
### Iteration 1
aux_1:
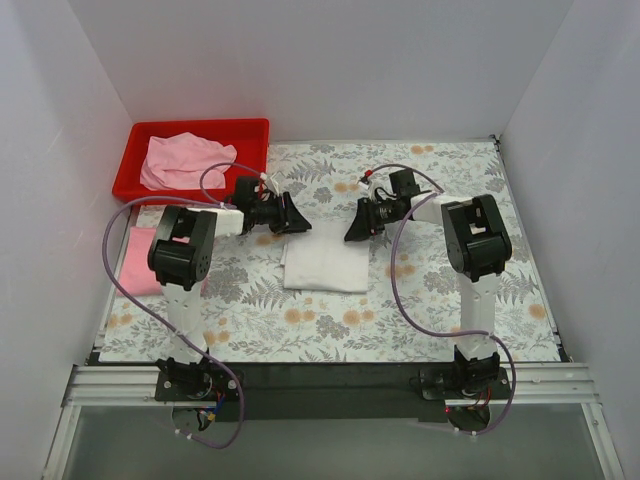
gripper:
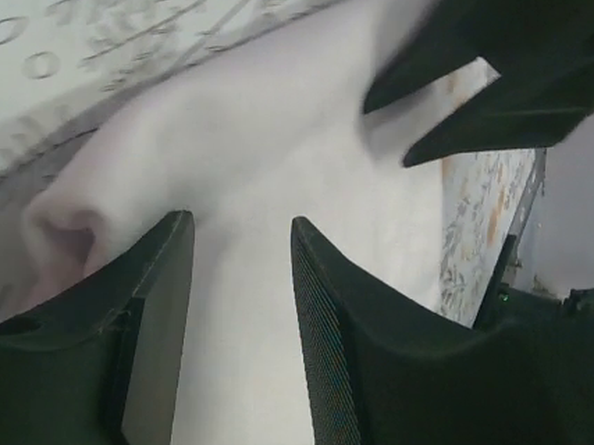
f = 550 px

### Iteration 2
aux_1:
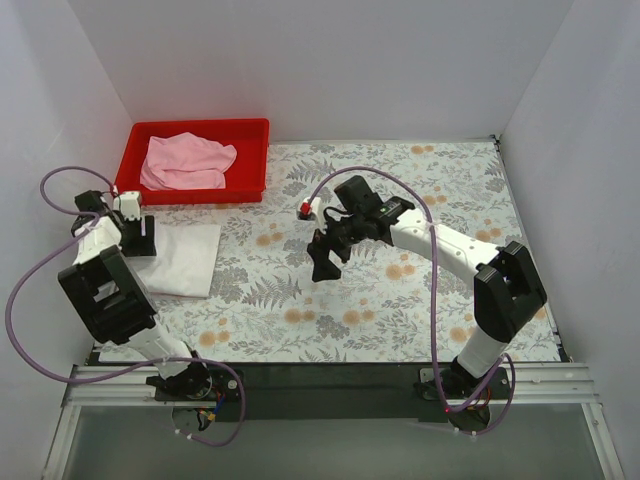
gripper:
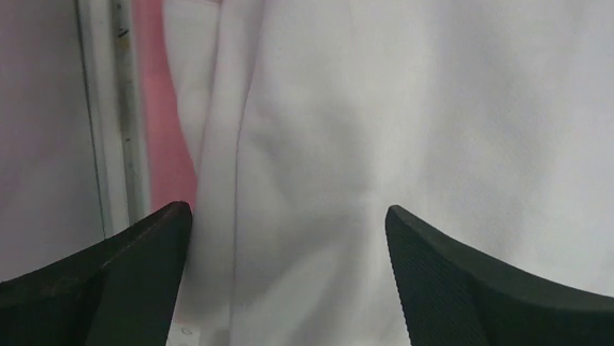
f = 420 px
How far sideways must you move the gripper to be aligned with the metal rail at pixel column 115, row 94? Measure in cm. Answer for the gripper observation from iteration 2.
left 8.0 cm
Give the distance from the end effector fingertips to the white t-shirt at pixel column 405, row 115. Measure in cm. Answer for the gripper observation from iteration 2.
5.7 cm
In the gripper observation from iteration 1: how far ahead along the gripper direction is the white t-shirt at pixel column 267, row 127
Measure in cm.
4.1 cm
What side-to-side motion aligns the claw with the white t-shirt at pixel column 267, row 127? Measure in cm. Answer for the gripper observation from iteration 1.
right 0.9 cm
